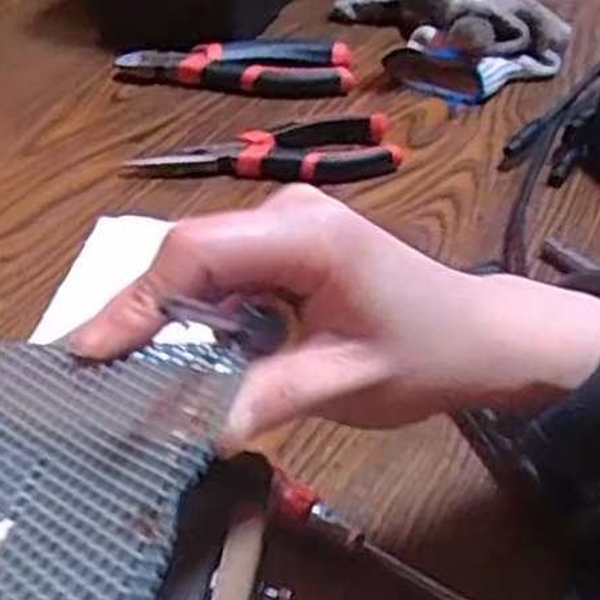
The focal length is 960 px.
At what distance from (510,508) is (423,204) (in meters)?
0.215

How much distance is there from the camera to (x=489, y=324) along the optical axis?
0.952 ft

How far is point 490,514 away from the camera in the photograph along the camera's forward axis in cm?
38.5

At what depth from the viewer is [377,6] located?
0.704m

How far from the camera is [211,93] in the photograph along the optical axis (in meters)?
0.635

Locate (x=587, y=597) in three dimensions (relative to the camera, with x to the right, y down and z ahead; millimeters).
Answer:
(111, 116, 387)

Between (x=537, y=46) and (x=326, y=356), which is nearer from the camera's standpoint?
(x=326, y=356)

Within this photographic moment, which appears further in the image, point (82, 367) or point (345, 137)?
point (345, 137)

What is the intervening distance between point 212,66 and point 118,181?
0.131 metres

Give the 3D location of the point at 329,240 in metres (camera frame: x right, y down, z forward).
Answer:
(0.008, -0.016, 0.255)

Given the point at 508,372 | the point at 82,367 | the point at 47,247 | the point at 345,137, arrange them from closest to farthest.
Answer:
the point at 82,367 < the point at 508,372 < the point at 47,247 < the point at 345,137

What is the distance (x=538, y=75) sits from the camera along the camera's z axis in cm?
64.9

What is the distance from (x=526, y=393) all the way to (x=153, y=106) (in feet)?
1.319

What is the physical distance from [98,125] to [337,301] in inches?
15.44

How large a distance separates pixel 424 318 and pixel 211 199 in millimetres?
297

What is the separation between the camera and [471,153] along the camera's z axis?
59.1 cm

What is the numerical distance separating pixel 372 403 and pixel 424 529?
13.6 centimetres

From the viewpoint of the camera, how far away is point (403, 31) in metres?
0.711

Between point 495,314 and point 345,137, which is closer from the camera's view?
point 495,314

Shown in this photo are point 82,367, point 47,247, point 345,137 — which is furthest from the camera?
point 345,137

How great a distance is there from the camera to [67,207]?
0.543 metres

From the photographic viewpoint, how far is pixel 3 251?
51.4 centimetres

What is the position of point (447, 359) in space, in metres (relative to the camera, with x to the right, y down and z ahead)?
(0.042, 0.017, 0.277)
